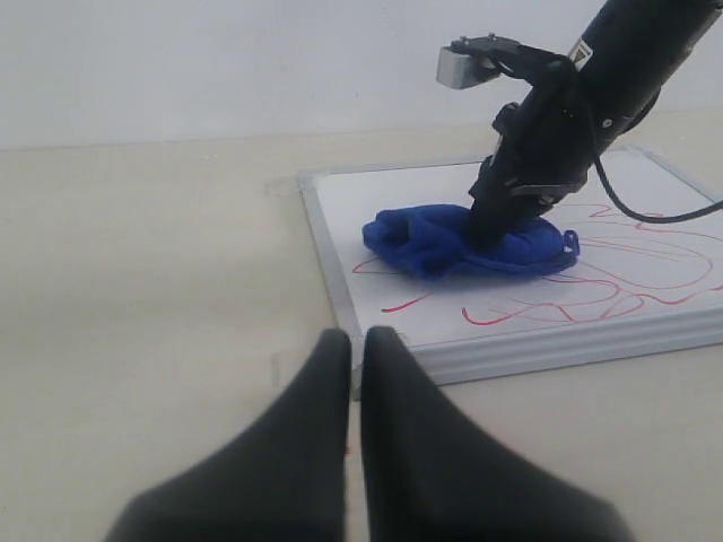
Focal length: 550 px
**Question:** Euclidean distance, fingertips → the whiteboard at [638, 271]? [millimeters] Format: JSON
**Answer:** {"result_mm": 391}

**Question:** In 3D, how far are the fingertips from the blue cloth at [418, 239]? [millimeters] Format: JSON
**Answer:** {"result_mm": 305}

